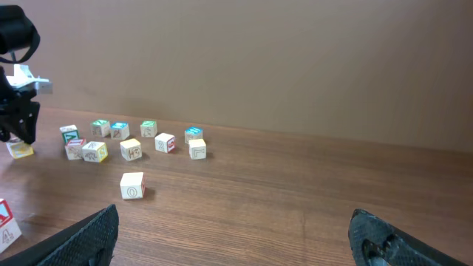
[request] What's the horizontal direction, as seen in this image, that the pale cube located at (131, 183) should be moved to line up with the gripper?
[reply] Right.
[request] The pale cube located at (131, 183) needs to end up where the oval-marked cube located at (130, 146) is; how far left/right, up/down and forward/back should it go by the camera's axes? (in cm)
[reply] 4.5 cm left, then 4.9 cm up, then 10.0 cm forward.
